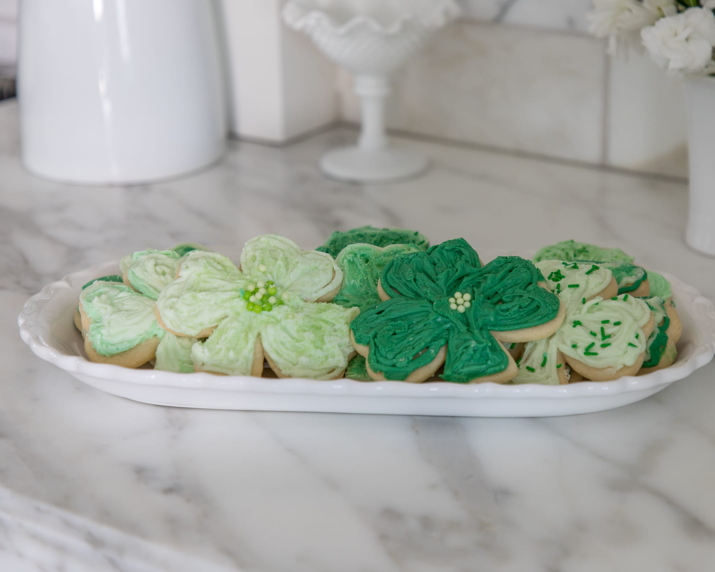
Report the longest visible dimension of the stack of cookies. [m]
About 0.270 meters, I think.

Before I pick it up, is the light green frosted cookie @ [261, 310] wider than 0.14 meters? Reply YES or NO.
NO.

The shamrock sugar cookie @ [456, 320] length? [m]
That's around 0.092 meters.

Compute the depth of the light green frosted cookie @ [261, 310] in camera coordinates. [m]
Roughly 0.535 meters.

